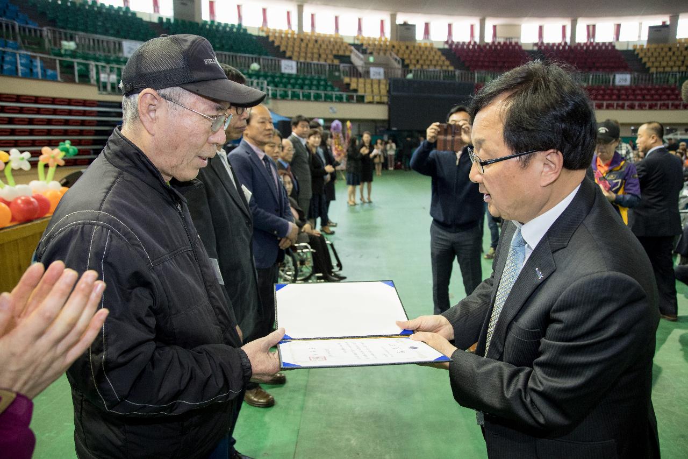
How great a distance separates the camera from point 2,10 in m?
12.7

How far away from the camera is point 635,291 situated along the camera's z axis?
0.99 meters

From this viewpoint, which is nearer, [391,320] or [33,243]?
[391,320]

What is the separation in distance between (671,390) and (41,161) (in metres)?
5.42

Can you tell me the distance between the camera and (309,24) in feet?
81.3

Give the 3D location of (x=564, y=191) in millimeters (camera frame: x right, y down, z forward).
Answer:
(576, -98, 1185)

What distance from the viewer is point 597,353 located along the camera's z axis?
102cm

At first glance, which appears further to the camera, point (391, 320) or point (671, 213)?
point (671, 213)

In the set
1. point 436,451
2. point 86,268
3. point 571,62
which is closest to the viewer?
point 86,268

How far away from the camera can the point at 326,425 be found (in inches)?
103

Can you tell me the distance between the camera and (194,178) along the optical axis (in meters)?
1.41

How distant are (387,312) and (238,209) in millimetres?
1052

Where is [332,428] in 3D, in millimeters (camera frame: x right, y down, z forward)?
(-62, 1127, 2568)

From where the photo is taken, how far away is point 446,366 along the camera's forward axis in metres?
1.32

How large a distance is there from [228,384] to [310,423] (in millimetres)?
1605

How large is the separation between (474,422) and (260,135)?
2.23 meters

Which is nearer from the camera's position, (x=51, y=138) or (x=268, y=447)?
(x=268, y=447)

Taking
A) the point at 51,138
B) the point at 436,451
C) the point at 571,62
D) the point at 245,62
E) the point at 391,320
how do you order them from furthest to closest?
1. the point at 571,62
2. the point at 245,62
3. the point at 51,138
4. the point at 436,451
5. the point at 391,320

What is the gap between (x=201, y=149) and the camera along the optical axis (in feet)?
4.35

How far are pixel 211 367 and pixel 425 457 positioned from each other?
1615 mm

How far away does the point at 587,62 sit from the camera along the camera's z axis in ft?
80.3

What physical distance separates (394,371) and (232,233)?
1.67 metres

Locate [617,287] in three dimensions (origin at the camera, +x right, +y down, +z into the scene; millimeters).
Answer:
(596, 127, 988)
